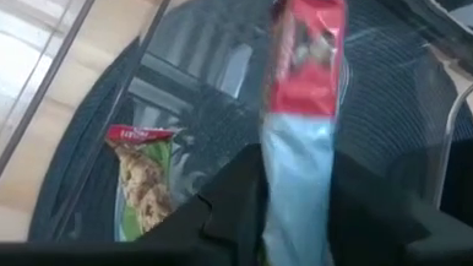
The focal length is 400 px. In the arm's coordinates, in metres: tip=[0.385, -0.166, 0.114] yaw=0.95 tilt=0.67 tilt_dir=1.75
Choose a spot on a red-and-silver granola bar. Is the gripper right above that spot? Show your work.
Red-and-silver granola bar: pixel (303, 79)
Spot straight below the gripper: (168, 146)
Gap right in the picture ≈ -0.013 m, after correcting for the viewing angle (in raw pixels, the point is right of the landing spot)
Gap up in the picture ≈ 0.019 m
Picture right, in the arm's axes = (cos(yaw), sin(yaw)) = (cos(0.95), sin(0.95)) = (0.582, 0.813)
Picture up, in the arm's axes = (-sin(yaw), cos(yaw)) = (-0.813, 0.582)
Move = gap right × picture right + gap up × picture up = -0.013 × (0.582, 0.813) + 0.019 × (-0.813, 0.582) = (-0.023, 0.000) m
New position = tip + move = (0.385, -0.166) + (-0.023, 0.000) = (0.362, -0.166) m
Distance to move = √((-0.023)² + 0.000²) = 0.023 m
Lined up (within 0.02 m)? 0.023 ≥ 0.02, so no
